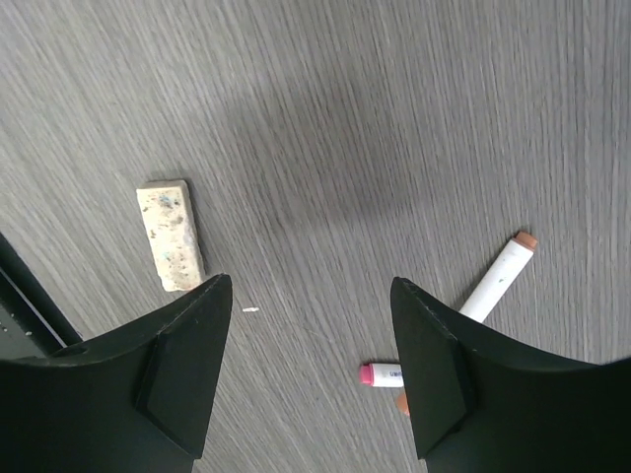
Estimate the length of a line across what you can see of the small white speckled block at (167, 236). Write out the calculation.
Real size ~ 2.1 cm
Edges: (149, 241), (195, 229)
Apparent size = sqrt((195 - 149)**2 + (241 - 229)**2) = 48 px
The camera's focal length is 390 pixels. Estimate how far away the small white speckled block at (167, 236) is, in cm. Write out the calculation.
Depth = focal length * real size / apparent size = 390 * 2.1 / 48 = 17.1 cm
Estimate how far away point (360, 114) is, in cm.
17.2
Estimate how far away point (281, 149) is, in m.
0.177
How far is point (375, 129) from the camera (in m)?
0.176
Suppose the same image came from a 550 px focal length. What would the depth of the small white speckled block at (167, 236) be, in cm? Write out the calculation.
Depth = focal length * real size / apparent size = 550 * 2.1 / 48 = 24.1 cm
